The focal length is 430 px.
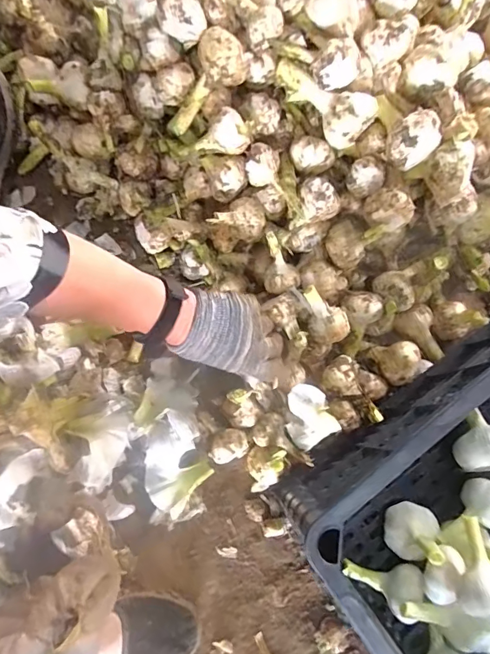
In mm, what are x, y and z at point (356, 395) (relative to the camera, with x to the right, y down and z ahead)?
(139, 85, 532)

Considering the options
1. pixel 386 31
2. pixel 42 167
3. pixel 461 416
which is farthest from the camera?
pixel 42 167

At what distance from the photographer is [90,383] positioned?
20.81 inches

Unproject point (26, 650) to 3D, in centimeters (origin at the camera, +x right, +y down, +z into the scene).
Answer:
(-11.4, 16.9, 22.4)

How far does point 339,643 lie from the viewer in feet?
1.662

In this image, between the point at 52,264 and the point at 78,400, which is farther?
the point at 78,400

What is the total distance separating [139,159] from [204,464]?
0.392 metres

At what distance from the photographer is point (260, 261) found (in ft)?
1.844

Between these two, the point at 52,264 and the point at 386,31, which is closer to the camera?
the point at 52,264

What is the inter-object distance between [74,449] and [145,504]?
10.8cm

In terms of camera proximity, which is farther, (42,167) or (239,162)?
(42,167)

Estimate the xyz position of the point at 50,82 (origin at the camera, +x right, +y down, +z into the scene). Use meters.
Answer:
(-0.240, -0.301, 0.528)

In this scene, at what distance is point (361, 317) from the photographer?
0.535m

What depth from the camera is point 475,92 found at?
1.690ft

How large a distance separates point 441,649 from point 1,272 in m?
0.561

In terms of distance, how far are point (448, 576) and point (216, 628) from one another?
266 millimetres

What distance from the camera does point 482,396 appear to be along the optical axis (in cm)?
34.5

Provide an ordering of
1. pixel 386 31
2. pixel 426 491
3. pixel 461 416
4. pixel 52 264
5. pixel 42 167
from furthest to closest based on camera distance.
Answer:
pixel 42 167 > pixel 426 491 > pixel 386 31 > pixel 461 416 > pixel 52 264

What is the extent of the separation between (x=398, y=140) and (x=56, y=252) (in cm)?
36.3

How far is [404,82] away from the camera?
0.476m

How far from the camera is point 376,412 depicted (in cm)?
52.1

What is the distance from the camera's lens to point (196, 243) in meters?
0.554

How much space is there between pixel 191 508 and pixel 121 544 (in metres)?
0.090
